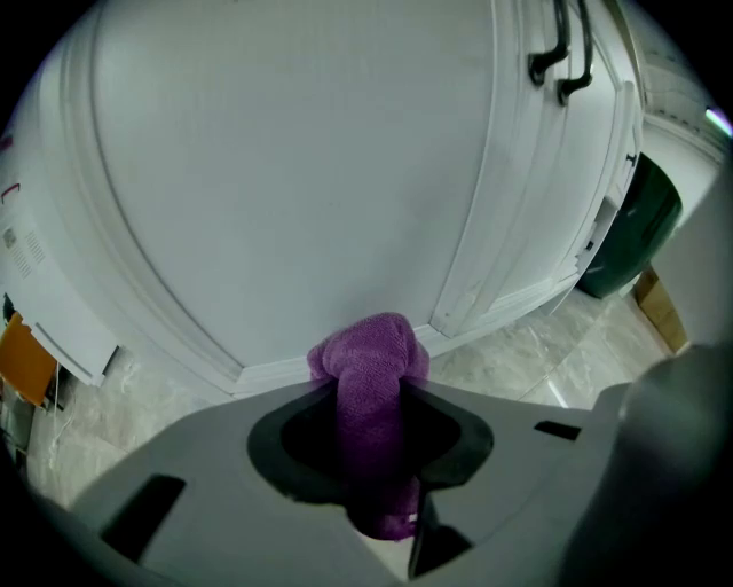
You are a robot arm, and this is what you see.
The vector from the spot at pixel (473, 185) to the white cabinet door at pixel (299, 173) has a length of 9.4 cm.
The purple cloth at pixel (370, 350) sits 8.2 cm from the camera.
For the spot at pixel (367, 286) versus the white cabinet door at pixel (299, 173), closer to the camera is the white cabinet door at pixel (299, 173).
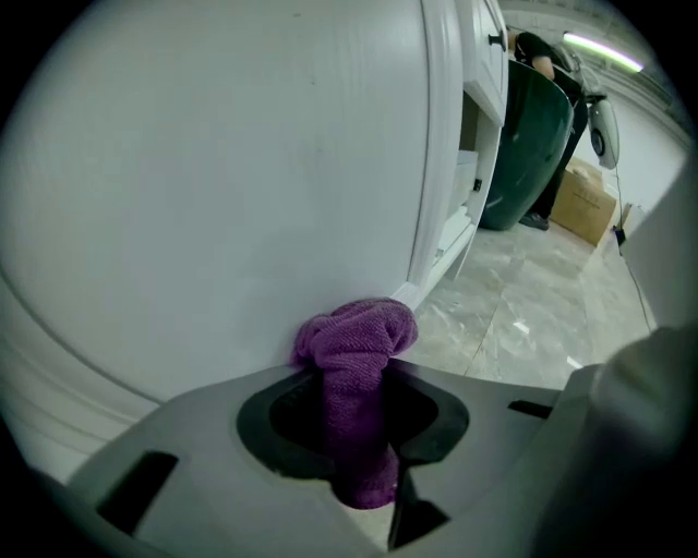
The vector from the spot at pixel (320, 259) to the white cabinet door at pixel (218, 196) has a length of 4.6 cm.
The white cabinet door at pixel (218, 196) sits 3.6 cm from the camera.
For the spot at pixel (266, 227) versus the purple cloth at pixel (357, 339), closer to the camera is the spot at pixel (266, 227).
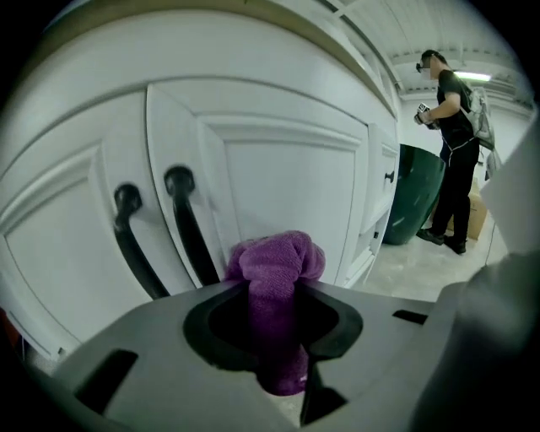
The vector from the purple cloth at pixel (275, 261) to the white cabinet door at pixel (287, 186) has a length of 7.0 cm.
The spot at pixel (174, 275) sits 8.5 cm from the camera.
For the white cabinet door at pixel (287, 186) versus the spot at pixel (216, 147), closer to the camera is the spot at pixel (216, 147).
